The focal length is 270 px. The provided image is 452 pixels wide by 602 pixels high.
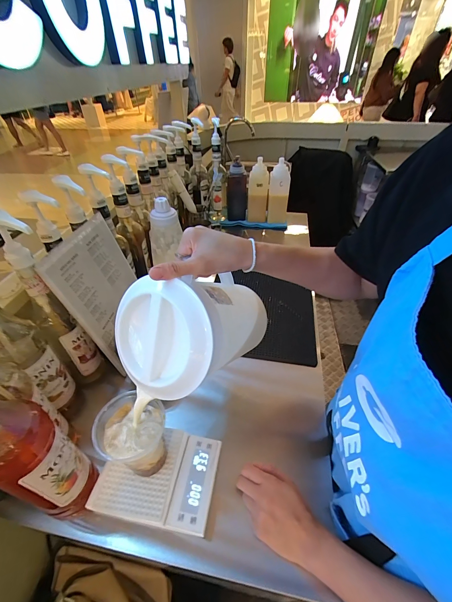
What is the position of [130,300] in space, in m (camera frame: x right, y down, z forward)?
(-0.123, -0.001, 0.351)

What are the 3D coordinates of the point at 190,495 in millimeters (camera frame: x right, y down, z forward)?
(-54, 297, 413)

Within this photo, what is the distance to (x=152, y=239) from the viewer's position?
2.317ft

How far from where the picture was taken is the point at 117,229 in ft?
2.217

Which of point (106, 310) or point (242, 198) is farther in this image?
point (242, 198)

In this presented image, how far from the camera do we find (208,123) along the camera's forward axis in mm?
1740

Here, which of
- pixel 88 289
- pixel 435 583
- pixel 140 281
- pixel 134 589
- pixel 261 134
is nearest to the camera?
pixel 435 583

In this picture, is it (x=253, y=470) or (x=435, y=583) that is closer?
(x=435, y=583)

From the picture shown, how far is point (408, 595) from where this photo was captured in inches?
11.10

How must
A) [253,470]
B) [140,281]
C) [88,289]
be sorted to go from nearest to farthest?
[140,281]
[253,470]
[88,289]

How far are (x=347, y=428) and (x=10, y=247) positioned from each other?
1.636 ft

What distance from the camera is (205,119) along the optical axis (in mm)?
1709

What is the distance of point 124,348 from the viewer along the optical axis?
364 mm

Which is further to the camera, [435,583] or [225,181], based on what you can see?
[225,181]

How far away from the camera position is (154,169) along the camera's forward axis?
802 mm

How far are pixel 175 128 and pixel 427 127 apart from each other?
200.9 centimetres

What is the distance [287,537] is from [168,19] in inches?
60.17

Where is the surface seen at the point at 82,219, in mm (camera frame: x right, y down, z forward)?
(-274, -156, 519)

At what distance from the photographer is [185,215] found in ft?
3.265

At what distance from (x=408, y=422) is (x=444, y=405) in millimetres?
56

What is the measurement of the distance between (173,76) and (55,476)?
4.707ft

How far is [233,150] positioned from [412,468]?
6.724ft

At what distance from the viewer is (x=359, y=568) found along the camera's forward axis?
31.9 cm
